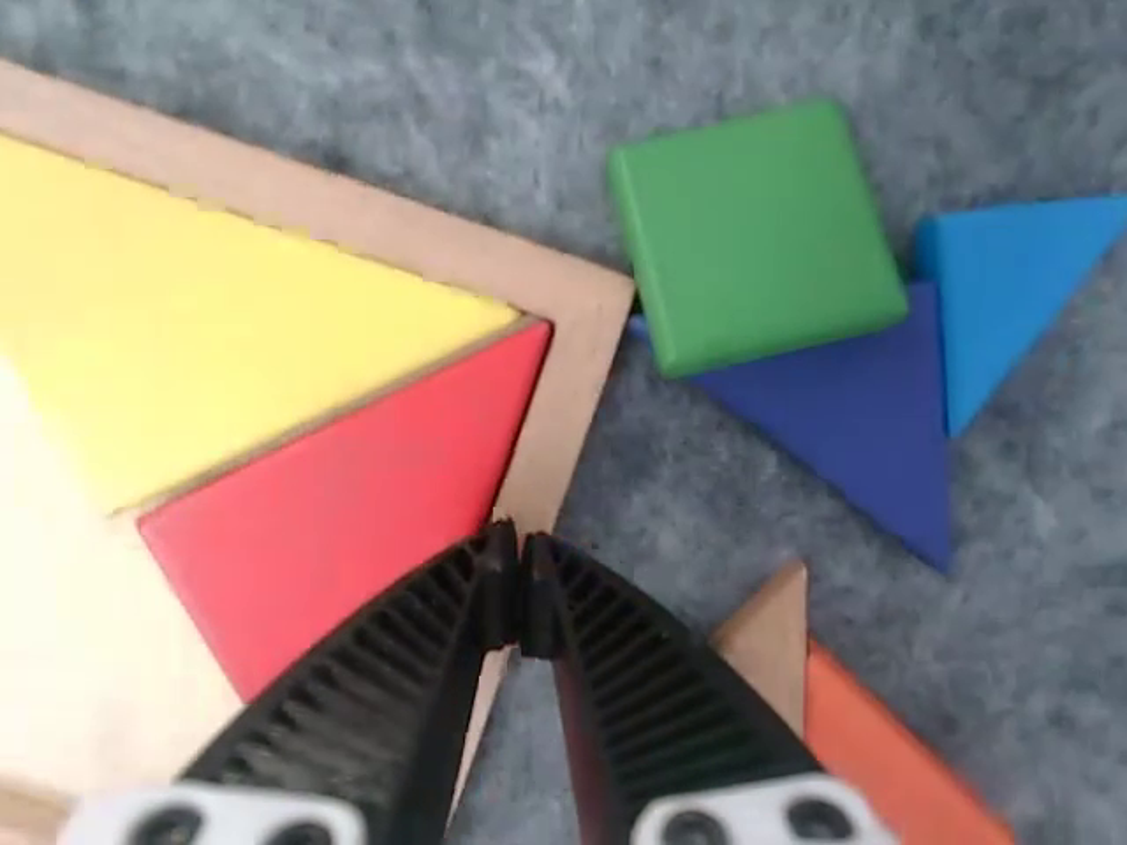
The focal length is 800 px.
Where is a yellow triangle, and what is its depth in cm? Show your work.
Position in the image: (178, 333)
Edge pixels: (170, 489), (259, 225)
Span in pixels = sqrt((259 - 170)^2 + (489 - 225)^2) = 279 px
True span: about 4.2 cm
Depth = focal length * true span / span in pixels = 800 * 4.2 / 279 = 12.0 cm
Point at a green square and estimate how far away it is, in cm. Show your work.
Position in the image: (758, 245)
Edge pixels: (634, 268), (874, 205)
Span in pixels = sqrt((874 - 634)^2 + (268 - 205)^2) = 248 px
True span: about 3.6 cm
Depth = focal length * true span / span in pixels = 800 * 3.6 / 248 = 11.6 cm
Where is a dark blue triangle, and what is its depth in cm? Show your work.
Position in the image: (854, 405)
Edge pixels: (818, 475), (936, 321)
Span in pixels = sqrt((936 - 818)^2 + (475 - 321)^2) = 194 px
True span: about 3.0 cm
Depth = focal length * true span / span in pixels = 800 * 3.0 / 194 = 12.4 cm
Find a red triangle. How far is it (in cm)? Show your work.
Position in the image: (275, 550)
Edge pixels: (190, 611), (522, 415)
Span in pixels = sqrt((522 - 190)^2 + (611 - 415)^2) = 386 px
True span: about 5.9 cm
Depth = focal length * true span / span in pixels = 800 * 5.9 / 386 = 12.2 cm
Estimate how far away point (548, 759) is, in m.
0.14
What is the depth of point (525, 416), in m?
0.12
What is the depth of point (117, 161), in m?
0.12
